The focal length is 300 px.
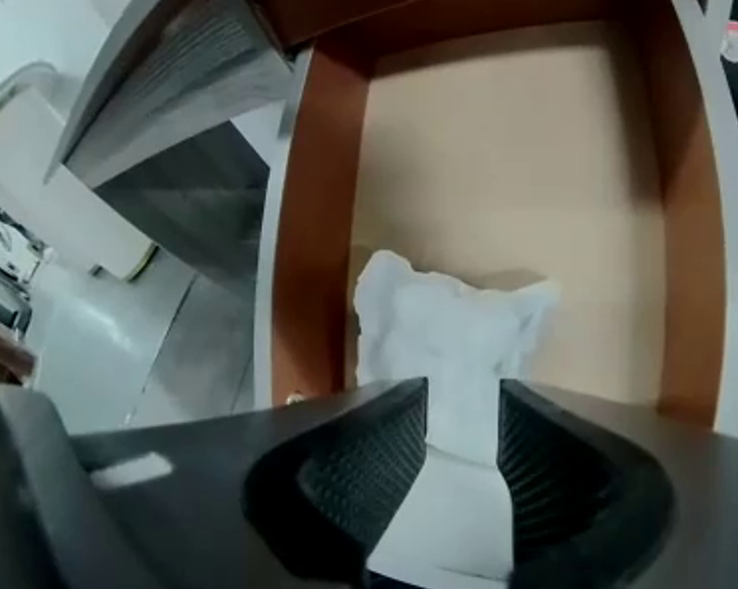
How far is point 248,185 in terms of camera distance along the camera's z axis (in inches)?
31.34

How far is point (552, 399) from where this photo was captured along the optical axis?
0.078m

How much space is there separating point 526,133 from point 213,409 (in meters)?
1.015

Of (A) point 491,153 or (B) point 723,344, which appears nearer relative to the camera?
(B) point 723,344

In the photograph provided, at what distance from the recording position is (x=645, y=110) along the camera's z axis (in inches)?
3.40

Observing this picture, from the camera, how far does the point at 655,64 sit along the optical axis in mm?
67

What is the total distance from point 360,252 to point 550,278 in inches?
4.27

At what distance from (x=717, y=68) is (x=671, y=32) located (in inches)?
1.08

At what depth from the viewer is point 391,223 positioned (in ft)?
0.555

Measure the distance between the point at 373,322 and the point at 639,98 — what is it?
0.584 feet

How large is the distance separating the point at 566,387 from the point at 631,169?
0.366 feet

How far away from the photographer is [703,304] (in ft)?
0.205

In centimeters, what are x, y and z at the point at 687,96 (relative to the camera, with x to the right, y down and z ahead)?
(10.8, -6.7, 5.1)

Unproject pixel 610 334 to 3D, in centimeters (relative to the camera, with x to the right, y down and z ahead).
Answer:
(10.7, 2.3, 10.9)

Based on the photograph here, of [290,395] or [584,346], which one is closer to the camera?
[584,346]

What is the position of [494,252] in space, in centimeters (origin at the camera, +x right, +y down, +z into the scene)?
(6.1, -1.9, 13.7)

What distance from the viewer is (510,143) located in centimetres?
12.8

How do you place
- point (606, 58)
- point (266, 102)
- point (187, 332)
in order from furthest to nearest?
1. point (187, 332)
2. point (266, 102)
3. point (606, 58)

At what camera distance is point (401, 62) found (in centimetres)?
16.2

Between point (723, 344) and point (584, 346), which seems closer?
point (723, 344)

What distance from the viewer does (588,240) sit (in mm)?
111

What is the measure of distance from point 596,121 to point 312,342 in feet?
0.612

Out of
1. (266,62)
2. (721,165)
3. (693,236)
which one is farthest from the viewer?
(266,62)
